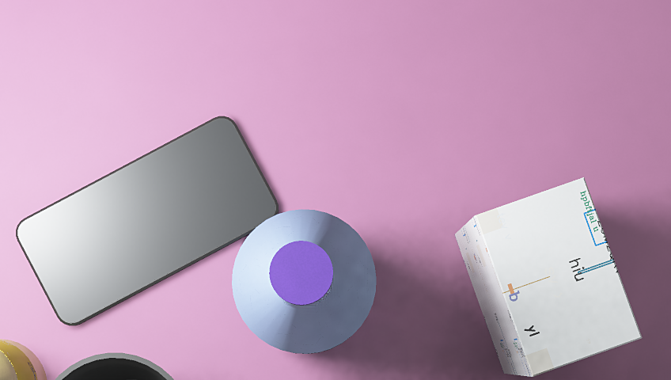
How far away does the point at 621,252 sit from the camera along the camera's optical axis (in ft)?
4.084

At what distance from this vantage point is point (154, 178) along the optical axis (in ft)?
4.066

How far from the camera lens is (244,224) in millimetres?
1237

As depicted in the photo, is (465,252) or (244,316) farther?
(465,252)

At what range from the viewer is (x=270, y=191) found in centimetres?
124.0

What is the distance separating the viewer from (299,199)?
1.247 m

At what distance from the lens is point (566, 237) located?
3.509 ft

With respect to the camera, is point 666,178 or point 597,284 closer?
point 597,284

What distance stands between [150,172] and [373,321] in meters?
0.166

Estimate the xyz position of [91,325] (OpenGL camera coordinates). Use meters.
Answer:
(-0.151, -0.084, -1.240)

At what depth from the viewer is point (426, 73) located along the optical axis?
1253 millimetres

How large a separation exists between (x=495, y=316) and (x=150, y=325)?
0.731ft

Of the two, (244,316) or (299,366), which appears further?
(299,366)

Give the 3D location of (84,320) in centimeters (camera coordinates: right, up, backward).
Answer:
(-15.4, -8.0, -123.3)

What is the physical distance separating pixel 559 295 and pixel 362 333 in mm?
204

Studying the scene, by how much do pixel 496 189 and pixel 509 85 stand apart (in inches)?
2.57

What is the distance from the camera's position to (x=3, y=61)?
49.34 inches
